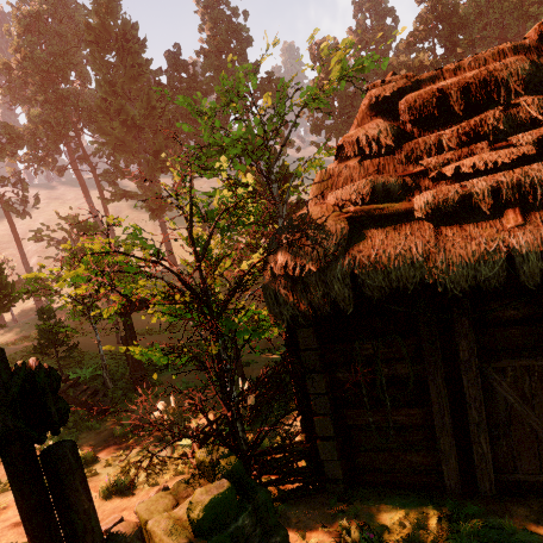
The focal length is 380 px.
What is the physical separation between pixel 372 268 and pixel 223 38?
164 ft

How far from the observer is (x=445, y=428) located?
533cm

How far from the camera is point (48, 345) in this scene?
17531 mm

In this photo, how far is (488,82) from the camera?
564 centimetres

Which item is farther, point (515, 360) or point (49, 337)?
point (49, 337)

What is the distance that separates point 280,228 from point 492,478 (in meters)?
4.78

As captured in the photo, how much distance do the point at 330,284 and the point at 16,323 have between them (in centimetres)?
4698

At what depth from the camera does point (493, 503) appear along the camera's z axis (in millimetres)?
5058

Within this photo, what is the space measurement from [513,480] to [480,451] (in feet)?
2.25

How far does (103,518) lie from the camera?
6360 millimetres

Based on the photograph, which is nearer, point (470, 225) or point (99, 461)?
point (470, 225)

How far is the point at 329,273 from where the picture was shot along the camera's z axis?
5224 mm

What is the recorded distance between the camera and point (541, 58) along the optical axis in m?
5.70

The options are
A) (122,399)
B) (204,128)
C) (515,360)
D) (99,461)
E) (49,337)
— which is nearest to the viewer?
(515,360)

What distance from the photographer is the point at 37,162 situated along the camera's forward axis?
43438mm

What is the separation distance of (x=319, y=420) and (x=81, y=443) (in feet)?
26.6

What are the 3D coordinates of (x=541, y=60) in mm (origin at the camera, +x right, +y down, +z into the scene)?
(3693, -2843, 5684)

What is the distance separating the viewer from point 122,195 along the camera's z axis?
44.2 m

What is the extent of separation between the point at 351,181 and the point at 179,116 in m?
45.5

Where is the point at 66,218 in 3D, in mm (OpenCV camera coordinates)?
(-23368, -5751, 43788)

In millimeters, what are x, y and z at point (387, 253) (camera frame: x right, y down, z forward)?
(1459, -200, 4888)

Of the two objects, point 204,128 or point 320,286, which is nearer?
point 320,286

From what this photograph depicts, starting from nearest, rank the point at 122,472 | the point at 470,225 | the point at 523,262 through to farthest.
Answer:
the point at 523,262 → the point at 470,225 → the point at 122,472
